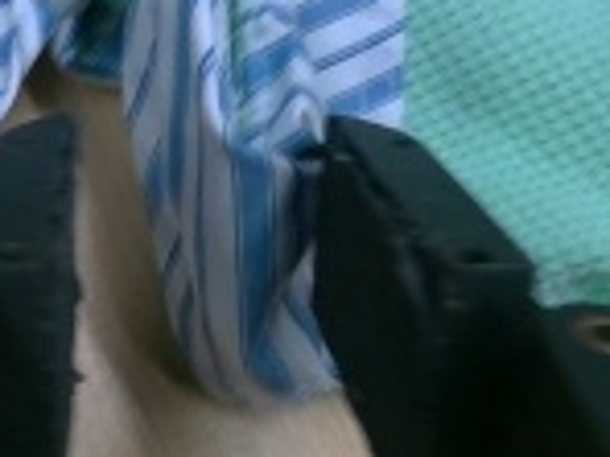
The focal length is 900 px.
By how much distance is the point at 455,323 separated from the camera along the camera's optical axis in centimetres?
7.5

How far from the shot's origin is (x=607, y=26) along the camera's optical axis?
0.159m

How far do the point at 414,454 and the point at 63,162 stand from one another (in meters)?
0.041

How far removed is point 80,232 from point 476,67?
0.071 m

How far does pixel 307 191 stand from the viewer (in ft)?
0.337

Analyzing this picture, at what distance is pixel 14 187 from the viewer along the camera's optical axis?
0.080 m

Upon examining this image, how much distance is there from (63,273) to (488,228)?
0.036 meters

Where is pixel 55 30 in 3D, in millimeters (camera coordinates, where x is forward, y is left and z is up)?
(128, 37, 29)

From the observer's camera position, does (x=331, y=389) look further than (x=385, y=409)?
Yes

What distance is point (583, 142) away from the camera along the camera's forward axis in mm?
154

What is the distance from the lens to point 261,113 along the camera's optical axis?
0.364 feet

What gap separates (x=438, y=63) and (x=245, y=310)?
63 mm

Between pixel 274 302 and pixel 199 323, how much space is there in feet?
0.040

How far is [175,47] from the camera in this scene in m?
0.115

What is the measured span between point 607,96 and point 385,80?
0.039 metres

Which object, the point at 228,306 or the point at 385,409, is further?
the point at 228,306

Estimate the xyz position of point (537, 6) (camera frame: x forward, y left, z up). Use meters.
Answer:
(0.158, -0.038, 0.038)

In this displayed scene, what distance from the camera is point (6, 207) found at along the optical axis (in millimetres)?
77

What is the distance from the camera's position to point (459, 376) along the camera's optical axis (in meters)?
0.077

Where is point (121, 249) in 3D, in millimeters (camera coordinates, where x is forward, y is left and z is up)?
(134, 28, -3)
